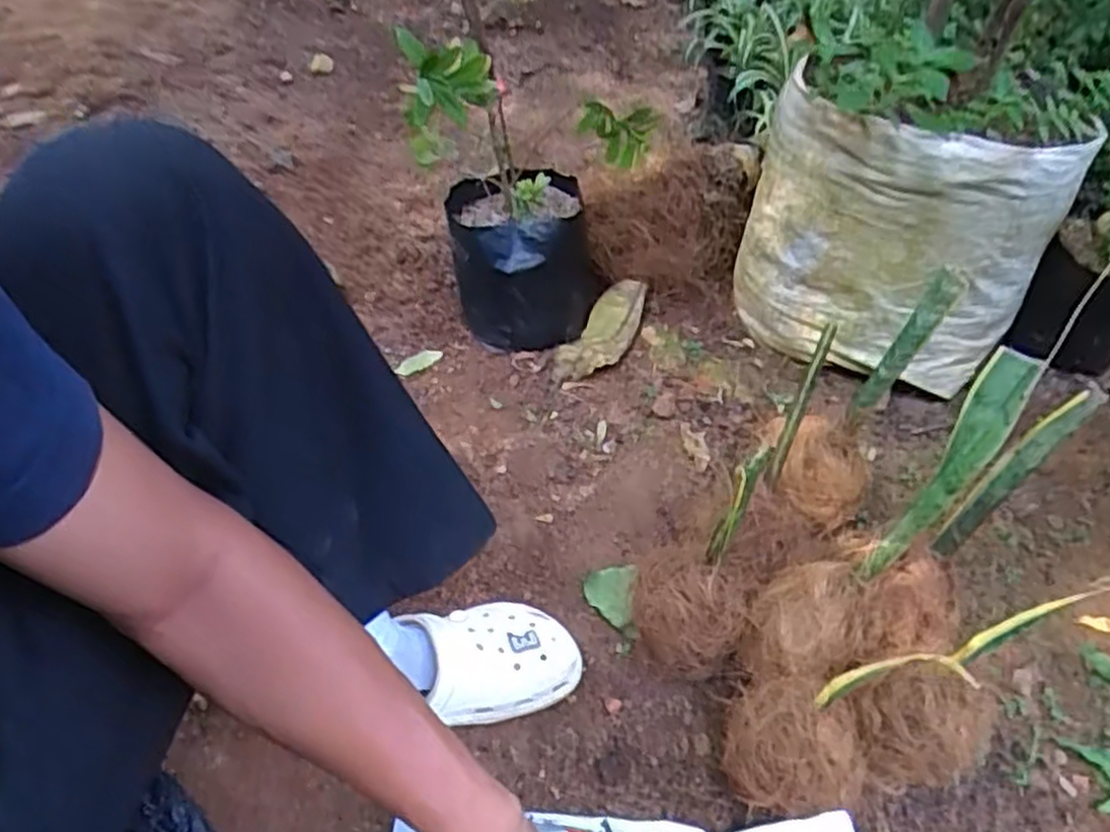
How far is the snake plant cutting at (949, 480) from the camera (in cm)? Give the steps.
Endpoints: (1015, 351), (877, 574)
Real size ≈ 20.3 cm
Size in the image = sqrt((1015 - 877)^2 + (574 - 351)^2) = 262 px
Focal length ≈ 790 px
Distance from the camera = focal length * real size / size in the image = 790 * 20.3 / 262 = 61.2 cm
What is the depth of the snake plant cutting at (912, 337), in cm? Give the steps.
Endpoints: (955, 273), (851, 425)
Real size ≈ 16.0 cm
Size in the image = sqrt((955 - 851)^2 + (425 - 273)^2) = 184 px
Distance from the camera = focal length * real size / size in the image = 790 * 16.0 / 184 = 68.7 cm
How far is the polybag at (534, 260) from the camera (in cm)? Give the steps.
Endpoints: (524, 169), (524, 351)
Real size ≈ 21.8 cm
Size in the image = 351 - 169 = 182 px
Distance from the camera = focal length * real size / size in the image = 790 * 21.8 / 182 = 94.6 cm
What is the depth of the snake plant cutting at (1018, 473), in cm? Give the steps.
Endpoints: (1093, 389), (934, 550)
Real size ≈ 17.6 cm
Size in the image = sqrt((1093 - 934)^2 + (550 - 389)^2) = 226 px
Distance from the camera = focal length * real size / size in the image = 790 * 17.6 / 226 = 61.5 cm
